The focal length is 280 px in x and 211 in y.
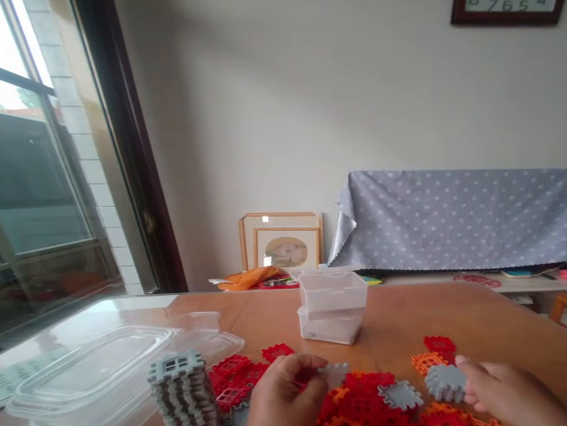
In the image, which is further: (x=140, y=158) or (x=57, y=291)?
(x=57, y=291)

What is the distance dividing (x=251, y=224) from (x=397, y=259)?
35.67 inches

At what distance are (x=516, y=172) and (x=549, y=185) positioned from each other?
0.680 feet

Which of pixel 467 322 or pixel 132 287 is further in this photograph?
pixel 132 287

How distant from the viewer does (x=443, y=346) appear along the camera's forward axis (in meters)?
0.457

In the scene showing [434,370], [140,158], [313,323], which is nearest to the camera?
[434,370]

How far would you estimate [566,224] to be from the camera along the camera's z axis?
1350mm

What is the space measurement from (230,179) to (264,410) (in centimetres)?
160.3

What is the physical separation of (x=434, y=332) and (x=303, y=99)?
156.1cm

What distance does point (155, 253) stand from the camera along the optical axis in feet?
5.221

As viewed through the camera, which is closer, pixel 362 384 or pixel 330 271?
pixel 362 384

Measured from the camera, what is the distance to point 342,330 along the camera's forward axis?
19.84 inches

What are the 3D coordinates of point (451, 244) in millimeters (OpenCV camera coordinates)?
(928, 216, 1440)

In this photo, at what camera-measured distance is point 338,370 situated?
315 mm

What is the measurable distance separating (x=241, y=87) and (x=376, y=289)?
1424 mm

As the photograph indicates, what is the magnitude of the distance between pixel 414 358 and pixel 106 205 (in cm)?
168.9

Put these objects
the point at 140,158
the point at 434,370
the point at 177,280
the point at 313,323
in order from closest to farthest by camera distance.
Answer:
the point at 434,370
the point at 313,323
the point at 140,158
the point at 177,280

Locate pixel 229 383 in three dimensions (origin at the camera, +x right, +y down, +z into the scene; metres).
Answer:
(-0.093, 0.369, 0.422)

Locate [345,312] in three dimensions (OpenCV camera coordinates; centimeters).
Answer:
(11.5, 24.9, 49.3)

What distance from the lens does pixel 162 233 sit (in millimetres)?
1632

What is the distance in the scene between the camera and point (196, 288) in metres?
1.755

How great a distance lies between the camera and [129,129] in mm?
1491

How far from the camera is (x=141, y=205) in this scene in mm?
1540
